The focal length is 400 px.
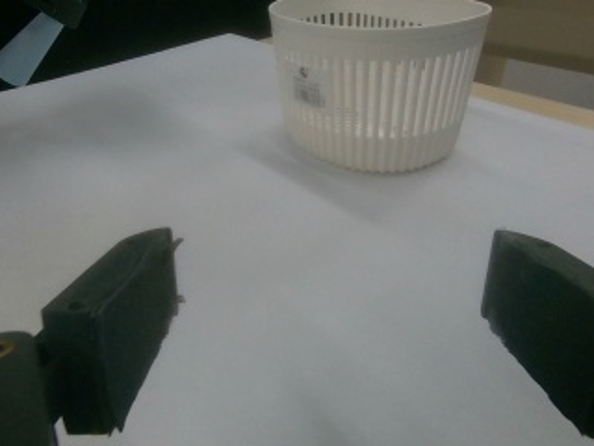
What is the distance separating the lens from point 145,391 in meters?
0.18

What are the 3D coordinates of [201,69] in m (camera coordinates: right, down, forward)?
(-0.122, -0.196, 0.512)

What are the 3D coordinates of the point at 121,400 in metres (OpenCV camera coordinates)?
(-0.030, 0.030, 0.068)

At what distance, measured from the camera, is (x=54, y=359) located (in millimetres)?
62

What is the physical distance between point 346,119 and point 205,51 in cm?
37.8

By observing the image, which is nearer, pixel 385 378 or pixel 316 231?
pixel 385 378

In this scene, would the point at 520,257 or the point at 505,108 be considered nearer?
the point at 520,257

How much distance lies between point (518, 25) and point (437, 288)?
5.514 feet

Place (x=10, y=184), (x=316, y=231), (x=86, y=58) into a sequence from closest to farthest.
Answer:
(x=316, y=231) → (x=10, y=184) → (x=86, y=58)

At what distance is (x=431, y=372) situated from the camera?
17.9 centimetres

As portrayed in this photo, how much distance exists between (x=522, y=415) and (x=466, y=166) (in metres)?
0.19

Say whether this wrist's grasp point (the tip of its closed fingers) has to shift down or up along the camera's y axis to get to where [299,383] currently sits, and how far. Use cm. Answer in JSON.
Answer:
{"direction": "down", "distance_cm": 6.4}

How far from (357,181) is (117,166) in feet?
0.64

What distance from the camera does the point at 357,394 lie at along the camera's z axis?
172 millimetres

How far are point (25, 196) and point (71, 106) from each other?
175mm

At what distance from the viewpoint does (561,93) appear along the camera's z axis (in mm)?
1844

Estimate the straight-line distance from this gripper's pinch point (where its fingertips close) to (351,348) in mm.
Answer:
95

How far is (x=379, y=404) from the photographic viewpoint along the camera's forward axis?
16.9cm

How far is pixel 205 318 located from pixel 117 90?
0.37 m

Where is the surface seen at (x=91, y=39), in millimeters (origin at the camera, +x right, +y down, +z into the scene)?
(-305, -273, 594)

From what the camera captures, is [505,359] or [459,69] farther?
[459,69]

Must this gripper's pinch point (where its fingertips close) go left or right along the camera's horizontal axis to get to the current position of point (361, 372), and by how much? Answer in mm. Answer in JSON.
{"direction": "right", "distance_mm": 21}

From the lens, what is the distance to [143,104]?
0.43 metres

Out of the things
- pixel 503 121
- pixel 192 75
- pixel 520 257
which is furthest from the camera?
pixel 192 75

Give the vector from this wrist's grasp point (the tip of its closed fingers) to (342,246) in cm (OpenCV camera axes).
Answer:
(2.0, 0.8, 13.3)

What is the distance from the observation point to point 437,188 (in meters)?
0.29

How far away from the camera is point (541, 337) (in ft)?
0.26
